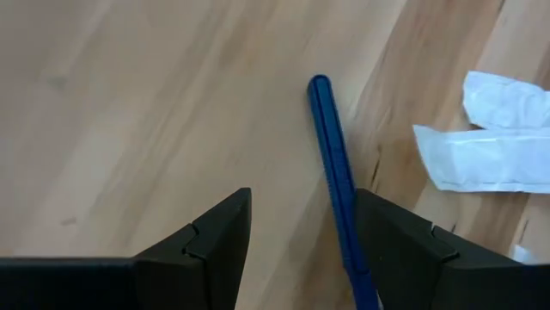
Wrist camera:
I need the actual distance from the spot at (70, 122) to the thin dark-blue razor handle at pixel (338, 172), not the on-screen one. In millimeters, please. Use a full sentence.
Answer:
Between the spot at (70, 122) and the thin dark-blue razor handle at pixel (338, 172), the distance is 124 millimeters.
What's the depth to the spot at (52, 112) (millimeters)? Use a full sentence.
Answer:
The distance between the lens and the spot at (52, 112) is 129 millimeters.
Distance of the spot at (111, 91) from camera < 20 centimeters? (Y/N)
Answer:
Y.
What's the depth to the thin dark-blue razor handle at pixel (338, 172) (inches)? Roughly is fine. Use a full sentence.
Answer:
Relative to the camera, the thin dark-blue razor handle at pixel (338, 172) sits at a depth of 5 inches.
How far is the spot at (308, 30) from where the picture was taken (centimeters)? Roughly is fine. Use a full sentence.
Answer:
Relative to the camera, the spot at (308, 30) sits at a depth of 14 centimeters.
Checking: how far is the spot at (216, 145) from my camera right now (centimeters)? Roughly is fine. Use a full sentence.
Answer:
Along the camera's viewing axis, the spot at (216, 145) is 13 centimeters out.
